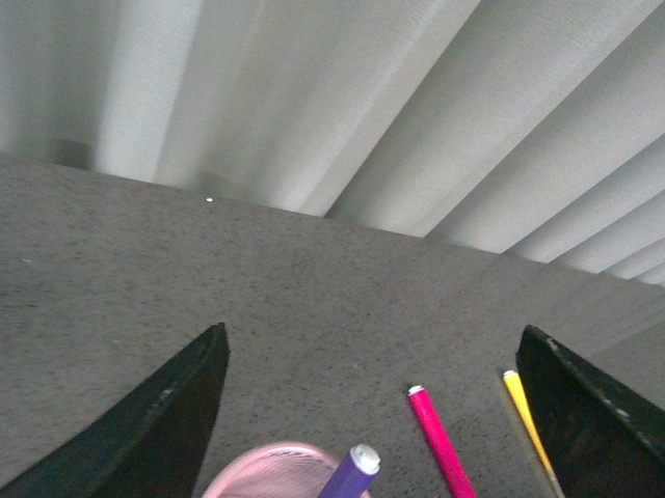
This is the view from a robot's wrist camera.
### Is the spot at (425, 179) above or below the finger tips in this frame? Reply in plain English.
The spot at (425, 179) appears above the finger tips in the frame.

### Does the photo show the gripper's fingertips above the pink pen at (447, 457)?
Yes.

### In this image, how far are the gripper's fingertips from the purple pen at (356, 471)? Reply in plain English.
101mm.

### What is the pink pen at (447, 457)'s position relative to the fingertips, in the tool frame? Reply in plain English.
86mm to the right, 247mm down and 135mm forward, relative to the hand.

